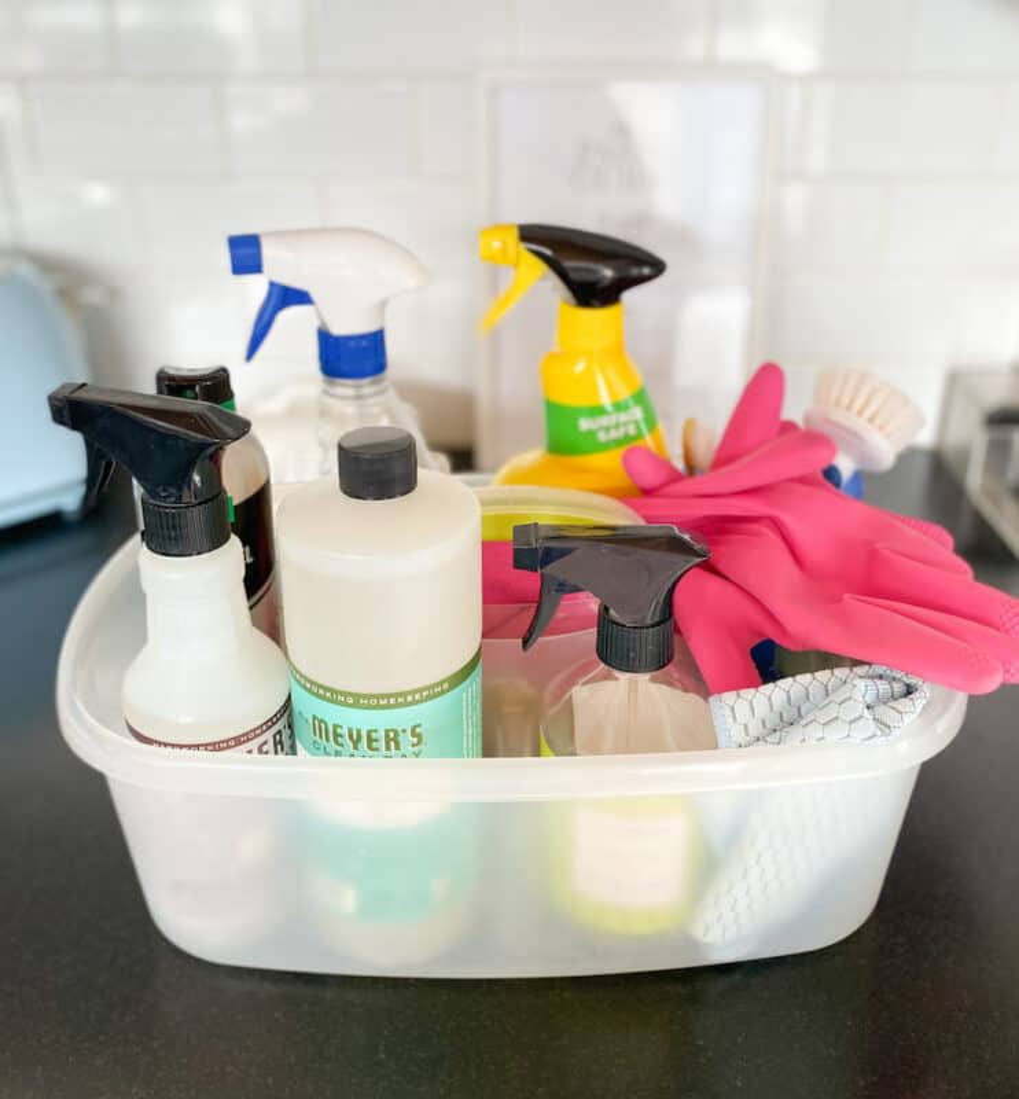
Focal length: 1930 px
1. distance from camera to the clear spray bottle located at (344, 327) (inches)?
38.0 inches
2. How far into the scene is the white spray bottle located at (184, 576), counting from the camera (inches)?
32.7 inches
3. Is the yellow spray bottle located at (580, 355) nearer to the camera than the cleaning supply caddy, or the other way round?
the cleaning supply caddy
